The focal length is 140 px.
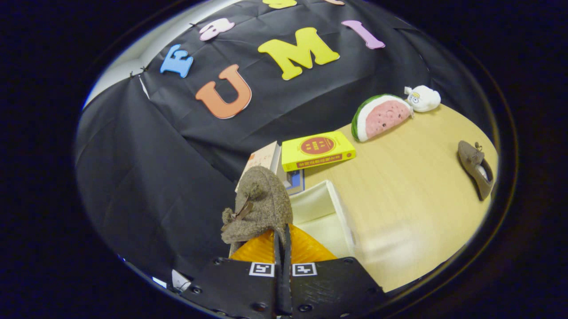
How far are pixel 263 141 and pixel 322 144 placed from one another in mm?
434

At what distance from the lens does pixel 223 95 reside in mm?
683

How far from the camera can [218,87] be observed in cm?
64.4

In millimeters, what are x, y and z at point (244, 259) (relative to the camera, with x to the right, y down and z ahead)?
(-31, 79, 73)

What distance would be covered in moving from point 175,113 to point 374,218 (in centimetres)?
116.3

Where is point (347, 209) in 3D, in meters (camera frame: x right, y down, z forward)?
(0.163, 0.150, 0.348)

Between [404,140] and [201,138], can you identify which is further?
[201,138]

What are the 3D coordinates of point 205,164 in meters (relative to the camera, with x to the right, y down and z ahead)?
(-0.563, 0.018, 0.861)

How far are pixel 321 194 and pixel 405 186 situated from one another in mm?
251

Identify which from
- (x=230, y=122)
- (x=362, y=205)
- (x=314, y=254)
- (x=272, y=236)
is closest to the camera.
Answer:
(x=314, y=254)

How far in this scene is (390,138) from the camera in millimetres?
451

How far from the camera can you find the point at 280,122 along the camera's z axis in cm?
78.8

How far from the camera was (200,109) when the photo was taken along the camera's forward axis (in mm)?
717

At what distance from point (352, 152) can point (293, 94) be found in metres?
0.477

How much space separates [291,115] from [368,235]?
73.1cm

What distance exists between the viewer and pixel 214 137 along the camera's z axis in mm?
814

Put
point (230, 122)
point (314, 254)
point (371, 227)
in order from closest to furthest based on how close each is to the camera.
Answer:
point (314, 254), point (371, 227), point (230, 122)

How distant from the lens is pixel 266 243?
0.330ft

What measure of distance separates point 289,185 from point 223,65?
2.685 ft

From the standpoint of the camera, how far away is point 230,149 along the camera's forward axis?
2.909 ft

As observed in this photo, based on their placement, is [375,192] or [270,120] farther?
[270,120]

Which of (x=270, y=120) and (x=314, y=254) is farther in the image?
(x=270, y=120)

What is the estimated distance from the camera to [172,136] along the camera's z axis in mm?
685
